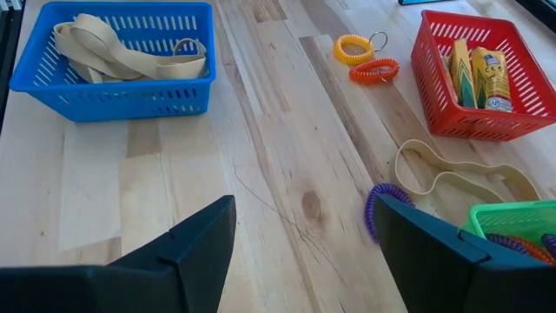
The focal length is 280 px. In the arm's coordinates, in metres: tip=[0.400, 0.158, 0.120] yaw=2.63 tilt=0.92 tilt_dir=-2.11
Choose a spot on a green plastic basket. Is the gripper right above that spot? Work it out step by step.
Green plastic basket: pixel (524, 220)
Going straight down, the gripper lands at: (291, 268)
Offset right in the picture ≈ 0.185 m
Offset up in the picture ≈ 0.033 m
Picture right, in the arm's axes = (cos(yaw), sin(yaw)) = (cos(2.63), sin(2.63)) = (-0.872, 0.490)
Picture up, in the arm's axes = (-sin(yaw), cos(yaw)) = (-0.490, -0.872)
Move = offset right * picture right + offset up * picture up = 0.185 * (-0.872, 0.490) + 0.033 * (-0.490, -0.872) = (-0.177, 0.062) m
Target = tip + move = (0.400, 0.158) + (-0.177, 0.062) = (0.223, 0.220) m
Length of the move = sqrt((-0.177)^2 + 0.062^2) = 0.188 m
Lined up (within 0.02 m)? 0.188 >= 0.02, so no
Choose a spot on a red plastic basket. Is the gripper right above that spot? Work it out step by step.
Red plastic basket: pixel (454, 121)
Going straight down, the gripper lands at: (291, 268)
Offset right in the picture ≈ 0.160 m
Offset up in the picture ≈ 0.132 m
Picture right, in the arm's axes = (cos(yaw), sin(yaw)) = (cos(2.63), sin(2.63)) = (-0.872, 0.490)
Picture up, in the arm's axes = (-sin(yaw), cos(yaw)) = (-0.490, -0.872)
Move = offset right * picture right + offset up * picture up = 0.160 * (-0.872, 0.490) + 0.132 * (-0.490, -0.872) = (-0.204, -0.037) m
Target = tip + move = (0.400, 0.158) + (-0.204, -0.037) = (0.196, 0.121) m
Length of the move = sqrt((-0.204)^2 + (-0.037)^2) = 0.207 m
Lined up (within 0.02 m)? 0.207 >= 0.02, so no
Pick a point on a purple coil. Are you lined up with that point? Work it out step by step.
Purple coil: pixel (385, 188)
Going straight down, the gripper lands at: (291, 268)
Offset right in the picture ≈ 0.086 m
Offset up in the picture ≈ 0.069 m
Picture right, in the arm's axes = (cos(yaw), sin(yaw)) = (cos(2.63), sin(2.63)) = (-0.872, 0.490)
Picture up, in the arm's axes = (-sin(yaw), cos(yaw)) = (-0.490, -0.872)
Move = offset right * picture right + offset up * picture up = 0.086 * (-0.872, 0.490) + 0.069 * (-0.490, -0.872) = (-0.109, -0.018) m
Target = tip + move = (0.400, 0.158) + (-0.109, -0.018) = (0.291, 0.140) m
Length of the move = sqrt((-0.109)^2 + (-0.018)^2) = 0.110 m
Lined up (within 0.02 m)? 0.110 >= 0.02, so no
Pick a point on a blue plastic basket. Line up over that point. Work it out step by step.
Blue plastic basket: pixel (151, 24)
Going straight down, the gripper lands at: (291, 268)
Offset right in the picture ≈ -0.146 m
Offset up in the picture ≈ 0.228 m
Picture right, in the arm's axes = (cos(yaw), sin(yaw)) = (cos(2.63), sin(2.63)) = (-0.872, 0.490)
Picture up, in the arm's axes = (-sin(yaw), cos(yaw)) = (-0.490, -0.872)
Move = offset right * picture right + offset up * picture up = -0.146 * (-0.872, 0.490) + 0.228 * (-0.490, -0.872) = (0.016, -0.270) m
Target = tip + move = (0.400, 0.158) + (0.016, -0.270) = (0.416, -0.112) m
Length of the move = sqrt(0.016^2 + (-0.270)^2) = 0.270 m
Lined up before moving (within 0.02 m)? 0.270 >= 0.02, so no
